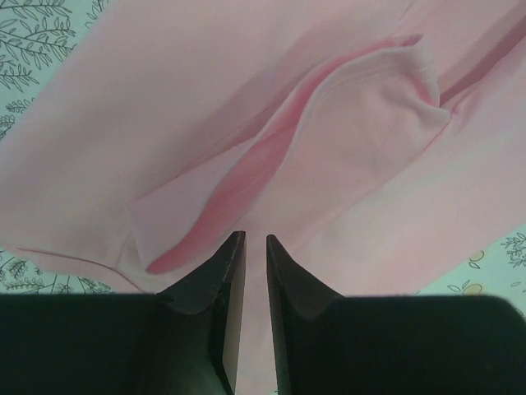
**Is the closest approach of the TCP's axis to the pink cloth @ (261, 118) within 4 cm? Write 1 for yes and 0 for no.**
1

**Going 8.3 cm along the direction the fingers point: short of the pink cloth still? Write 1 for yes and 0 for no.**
0

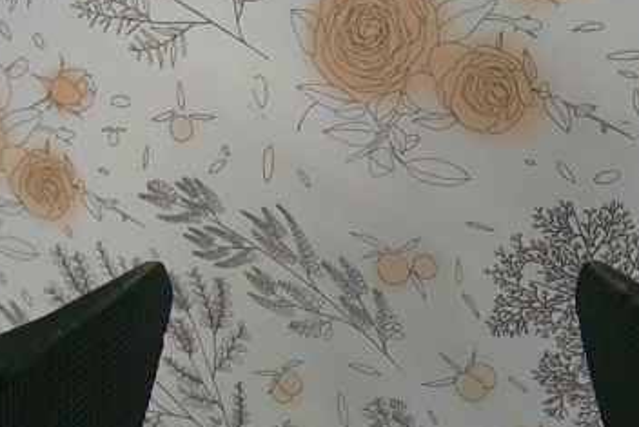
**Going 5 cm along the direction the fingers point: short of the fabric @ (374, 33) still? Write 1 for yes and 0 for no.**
1

